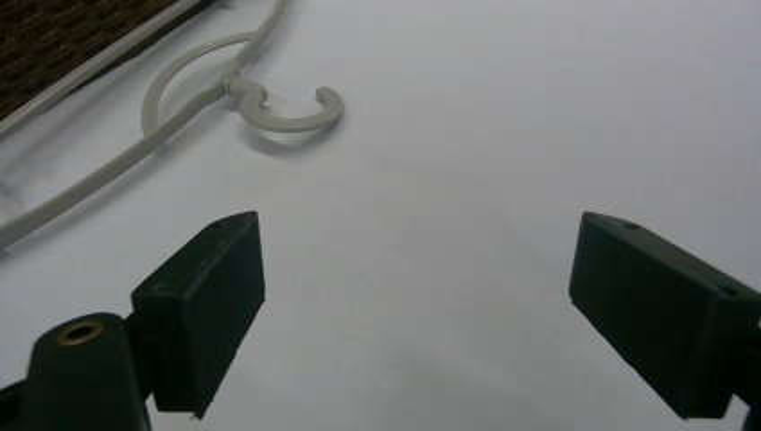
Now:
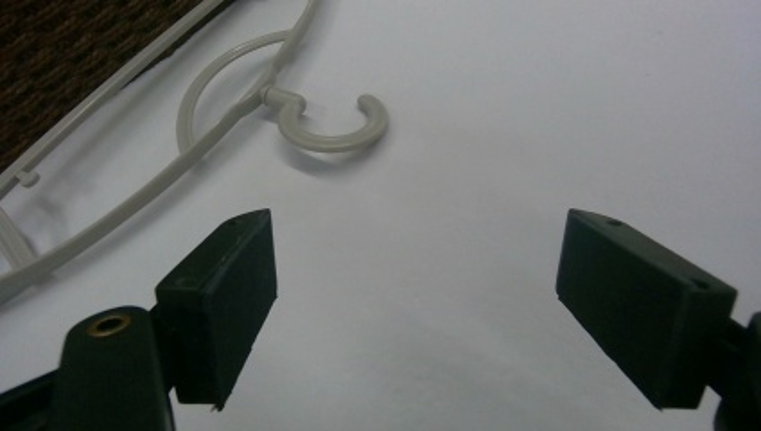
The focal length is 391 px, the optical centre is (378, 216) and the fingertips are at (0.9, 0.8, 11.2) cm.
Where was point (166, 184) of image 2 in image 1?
[127, 165]
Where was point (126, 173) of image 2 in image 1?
[88, 157]
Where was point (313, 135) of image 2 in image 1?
[273, 117]
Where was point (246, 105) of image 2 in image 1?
[210, 94]
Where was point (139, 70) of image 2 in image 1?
[105, 64]
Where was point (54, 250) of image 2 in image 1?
[9, 226]
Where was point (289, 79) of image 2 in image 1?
[253, 74]
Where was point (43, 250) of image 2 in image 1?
out of view
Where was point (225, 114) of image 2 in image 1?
[188, 101]
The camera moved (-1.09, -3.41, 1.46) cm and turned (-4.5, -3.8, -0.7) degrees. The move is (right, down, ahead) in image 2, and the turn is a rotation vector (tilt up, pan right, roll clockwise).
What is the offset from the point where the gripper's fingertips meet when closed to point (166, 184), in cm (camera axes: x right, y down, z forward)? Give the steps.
In image 1: (127, 165)
Lens distortion: small
Corrected for the turn = (127, 165) rotated by (4.5, 3.8, 0.7) degrees = (160, 133)
Parallax in y = 133 - 184 = -51 px
Pixels from centre = 133 - 216 = -83 px
Depth = (focal length * move down - pixels from centre * move ahead) / parallax = (391 * (-3.41) - (-83) * 1.46) / (-51) = (-1333.31 - (-121.18)) / (-51) = -1212.13 / (-51) = 23.8 cm
Right of the camera ~ -13.1 cm
Down from the camera ~ -2.0 cm
Offset = (right, down, depth) - fingertips = (-13.1, -2.0, 23.8) - (0.9, 0.8, 11.2) = (-14.0, -2.8, 12.6) cm
Would the fingertips close on that exact spot? no
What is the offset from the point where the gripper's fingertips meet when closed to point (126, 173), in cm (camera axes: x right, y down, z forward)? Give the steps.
In image 1: (88, 157)
Lens distortion: small
Corrected for the turn = (88, 157) rotated by (4.5, 3.8, 0.7) degrees = (123, 125)
Parallax in y = 125 - 173 = -48 px
Pixels from centre = 125 - 216 = -91 px
Depth = (focal length * move down - pixels from centre * move ahead) / parallax = (391 * (-3.41) - (-91) * 1.46) / (-48) = (-1333.31 - (-132.86)) / (-48) = -1200.45 / (-48) = 25.0 cm
Right of the camera ~ -16.3 cm
Down from the camera ~ -2.8 cm
Offset = (right, down, depth) - fingertips = (-16.3, -2.8, 25.0) - (0.9, 0.8, 11.2) = (-17.2, -3.6, 13.8) cm
Would the fingertips close on that exact spot? no
